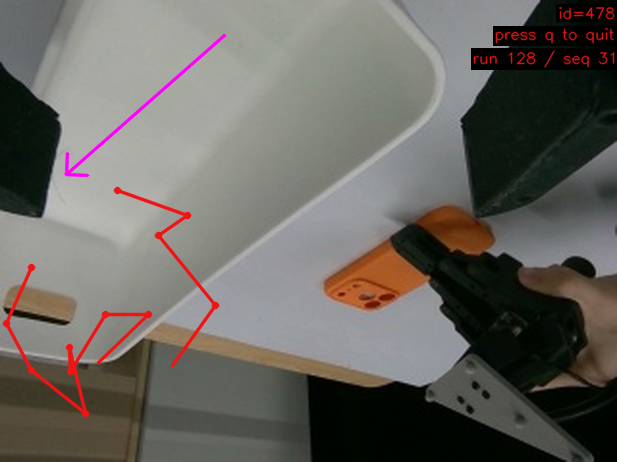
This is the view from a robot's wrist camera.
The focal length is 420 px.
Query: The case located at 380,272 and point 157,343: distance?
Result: ~136.9 centimetres
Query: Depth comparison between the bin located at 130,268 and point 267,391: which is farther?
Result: Looks like point 267,391.
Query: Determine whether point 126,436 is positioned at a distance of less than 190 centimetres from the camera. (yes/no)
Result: yes
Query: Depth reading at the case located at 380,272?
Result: Maybe 37.6 centimetres.
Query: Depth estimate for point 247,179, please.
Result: Estimated at 20.6 centimetres.
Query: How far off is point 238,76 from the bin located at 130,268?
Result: I'd say 16.4 centimetres.
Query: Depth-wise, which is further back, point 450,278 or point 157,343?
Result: The farther one is point 157,343.
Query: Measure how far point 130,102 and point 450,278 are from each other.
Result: It comes to 24.0 centimetres.
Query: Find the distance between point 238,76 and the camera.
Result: The camera is 21.5 centimetres from point 238,76.
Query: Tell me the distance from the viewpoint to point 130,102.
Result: Depth: 22.2 centimetres.
